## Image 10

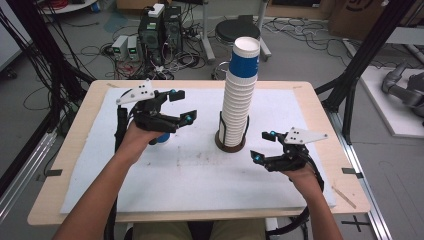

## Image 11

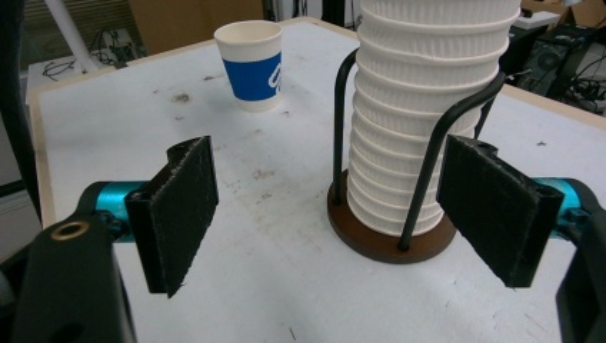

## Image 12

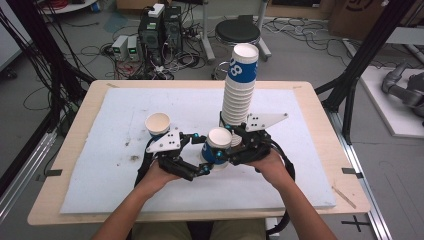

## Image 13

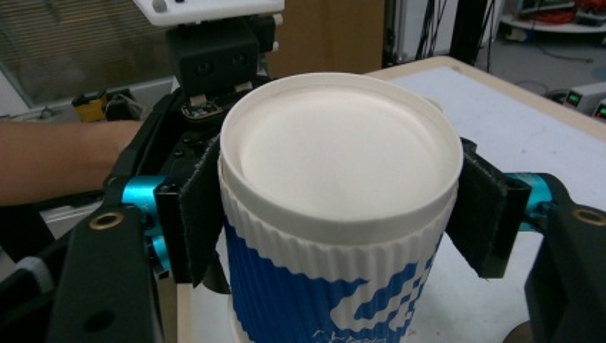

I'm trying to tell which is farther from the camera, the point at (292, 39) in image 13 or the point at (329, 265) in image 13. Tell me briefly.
My answer is the point at (292, 39) in image 13.

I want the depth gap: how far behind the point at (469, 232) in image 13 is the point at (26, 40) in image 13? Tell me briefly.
I'd say 167.3 cm.

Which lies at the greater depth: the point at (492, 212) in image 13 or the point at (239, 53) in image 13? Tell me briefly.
The point at (239, 53) in image 13 is deeper.

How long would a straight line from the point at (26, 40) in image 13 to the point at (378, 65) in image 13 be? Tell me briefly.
Roughly 207.2 cm in a straight line.

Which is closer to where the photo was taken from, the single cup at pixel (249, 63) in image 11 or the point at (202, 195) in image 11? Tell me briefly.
Closer: the point at (202, 195) in image 11

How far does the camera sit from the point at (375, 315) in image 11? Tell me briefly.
Close to 20.0 cm.

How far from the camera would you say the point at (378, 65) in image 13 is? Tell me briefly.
200.5 cm, roughly.

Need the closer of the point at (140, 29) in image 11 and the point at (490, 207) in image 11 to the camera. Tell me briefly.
The point at (490, 207) in image 11 sits closer.

